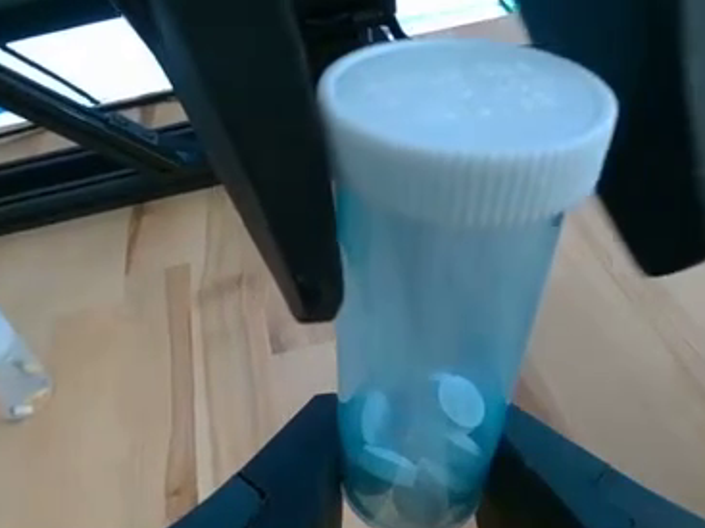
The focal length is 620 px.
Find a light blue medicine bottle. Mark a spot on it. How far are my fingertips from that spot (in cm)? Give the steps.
Where the fingertips would meet: at (409, 419), depth ≈ 10.9 cm
Light blue medicine bottle: at (442, 292), depth ≈ 6.4 cm
Ahead = object depth − fingertip depth = 6.4 − 10.9 = -4.5 cm
Right of the fingertips ≈ -0.1 cm
Down from the fingertips ≈ -2.1 cm
Distance = √(ahead² + right² + down²) = √((-4.5)² + (-0.1)² + (-2.1)²) = 5.0 cm
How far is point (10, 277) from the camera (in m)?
0.42
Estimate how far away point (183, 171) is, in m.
0.46
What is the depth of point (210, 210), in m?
0.45
